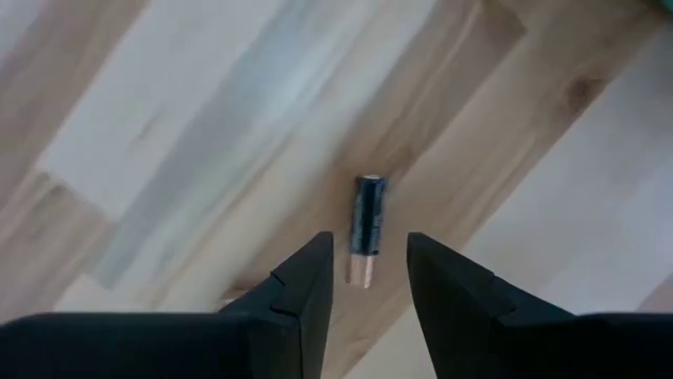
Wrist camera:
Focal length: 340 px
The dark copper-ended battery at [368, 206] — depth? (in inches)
It's roughly 5.9 in from the lens.
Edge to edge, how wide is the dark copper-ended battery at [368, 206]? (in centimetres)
It measures about 1.3 cm.
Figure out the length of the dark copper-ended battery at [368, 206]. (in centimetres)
Around 5.2 cm, longest side.
